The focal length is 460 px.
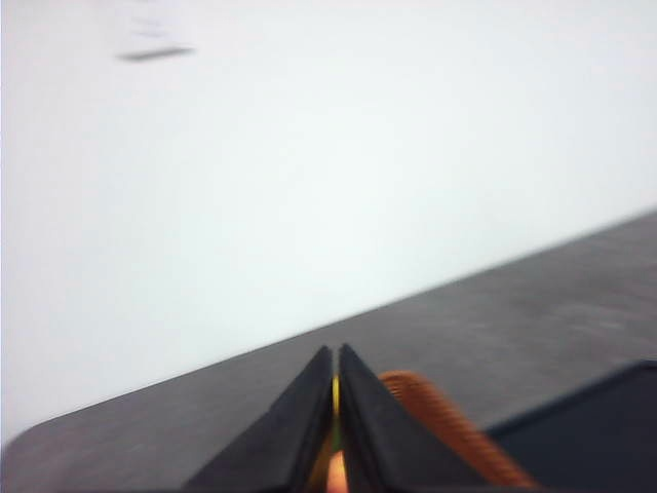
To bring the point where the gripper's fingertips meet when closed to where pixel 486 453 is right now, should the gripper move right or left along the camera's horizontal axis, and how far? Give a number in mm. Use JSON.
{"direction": "right", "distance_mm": 126}

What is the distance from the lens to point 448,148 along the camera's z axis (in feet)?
2.666

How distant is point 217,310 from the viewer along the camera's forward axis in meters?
0.730

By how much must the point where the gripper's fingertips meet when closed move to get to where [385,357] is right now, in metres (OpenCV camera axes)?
(0.071, 0.132, 0.556)

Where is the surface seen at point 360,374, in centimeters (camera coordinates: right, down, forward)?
(0.5, 2.8, 10.3)

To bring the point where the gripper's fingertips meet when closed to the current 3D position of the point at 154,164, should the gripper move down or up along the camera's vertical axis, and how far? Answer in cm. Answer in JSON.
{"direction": "up", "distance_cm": 14.4}

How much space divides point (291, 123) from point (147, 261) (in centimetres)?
29.2

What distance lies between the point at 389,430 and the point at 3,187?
0.677 m

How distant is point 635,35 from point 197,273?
941 millimetres

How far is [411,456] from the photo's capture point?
73 millimetres

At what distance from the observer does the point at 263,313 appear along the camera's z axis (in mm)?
759

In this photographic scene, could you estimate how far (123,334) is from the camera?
0.688 meters

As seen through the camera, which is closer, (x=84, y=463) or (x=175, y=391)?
(x=84, y=463)

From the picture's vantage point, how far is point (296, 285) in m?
0.768

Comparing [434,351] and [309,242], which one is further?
[309,242]

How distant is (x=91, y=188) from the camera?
0.628 metres

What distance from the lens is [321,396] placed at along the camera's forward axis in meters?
0.094

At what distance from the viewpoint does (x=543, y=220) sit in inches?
36.64

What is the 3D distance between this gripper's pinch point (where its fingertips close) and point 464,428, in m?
0.353

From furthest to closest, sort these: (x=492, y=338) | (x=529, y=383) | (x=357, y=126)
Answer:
1. (x=357, y=126)
2. (x=492, y=338)
3. (x=529, y=383)

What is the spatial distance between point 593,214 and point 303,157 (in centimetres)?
64.6

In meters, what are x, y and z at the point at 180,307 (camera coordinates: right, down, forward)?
(-0.237, 0.092, 0.708)

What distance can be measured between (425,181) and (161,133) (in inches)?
16.97

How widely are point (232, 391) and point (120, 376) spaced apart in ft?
0.586

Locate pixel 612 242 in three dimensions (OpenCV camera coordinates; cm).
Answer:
(54.9, -0.9, 93.3)

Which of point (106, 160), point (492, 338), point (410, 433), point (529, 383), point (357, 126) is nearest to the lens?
point (410, 433)

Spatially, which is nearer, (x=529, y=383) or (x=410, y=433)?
(x=410, y=433)
